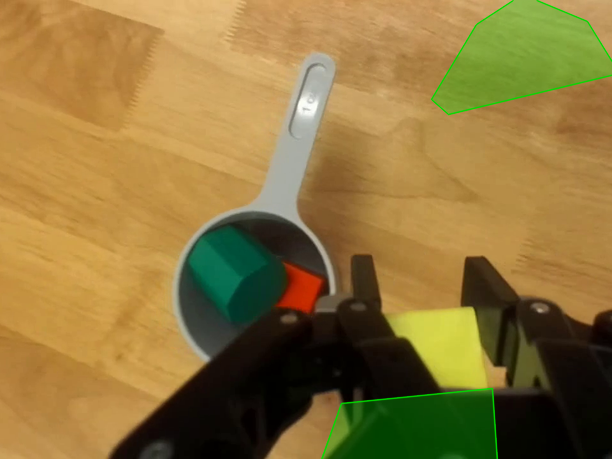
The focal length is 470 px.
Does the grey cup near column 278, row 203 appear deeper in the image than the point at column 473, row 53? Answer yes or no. No.
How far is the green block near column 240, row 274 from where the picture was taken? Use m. 0.228m.
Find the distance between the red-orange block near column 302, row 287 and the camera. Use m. 0.251m.
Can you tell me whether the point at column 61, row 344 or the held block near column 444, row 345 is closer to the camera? The held block near column 444, row 345.
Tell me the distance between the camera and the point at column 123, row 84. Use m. 0.330m.
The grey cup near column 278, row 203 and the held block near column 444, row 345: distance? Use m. 0.117m.
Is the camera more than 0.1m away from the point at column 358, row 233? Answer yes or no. Yes.
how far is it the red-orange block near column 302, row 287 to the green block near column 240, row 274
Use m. 0.039m.
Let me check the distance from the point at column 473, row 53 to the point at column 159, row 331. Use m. 0.265m.
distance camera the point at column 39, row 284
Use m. 0.336m.
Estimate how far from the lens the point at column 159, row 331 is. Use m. 0.313m.
